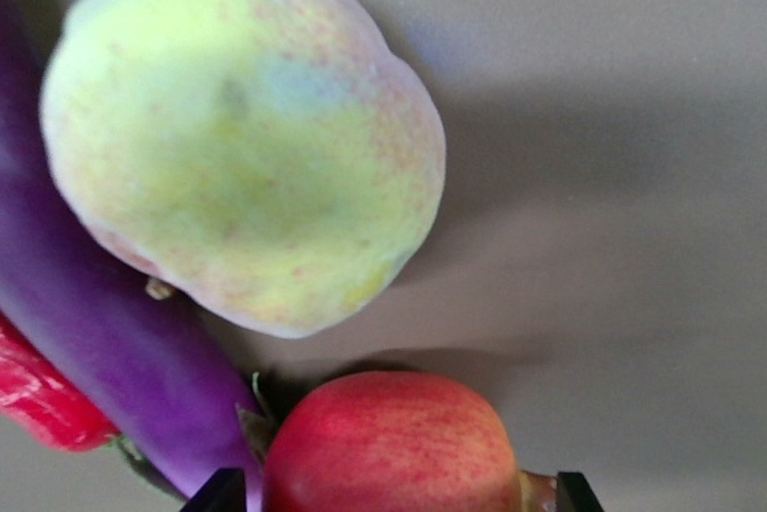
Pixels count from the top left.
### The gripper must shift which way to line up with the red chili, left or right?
left

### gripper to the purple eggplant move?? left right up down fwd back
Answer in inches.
left: 3 in, then up: 2 in, then back: 1 in

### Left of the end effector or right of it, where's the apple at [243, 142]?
left

